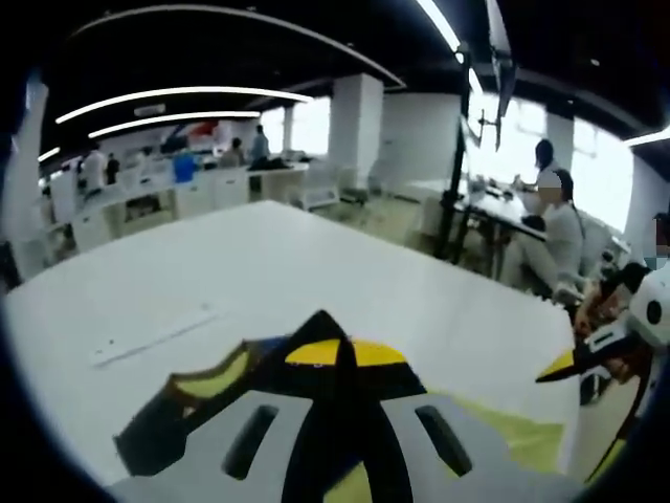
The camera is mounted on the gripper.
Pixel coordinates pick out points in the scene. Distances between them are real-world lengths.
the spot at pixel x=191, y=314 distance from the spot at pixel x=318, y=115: 209 in
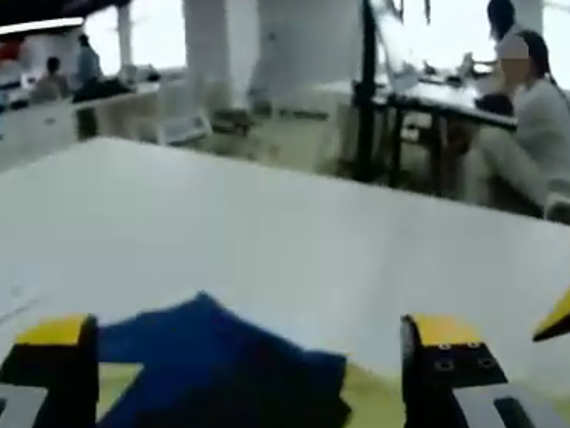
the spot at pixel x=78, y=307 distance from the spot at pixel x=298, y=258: 9 in
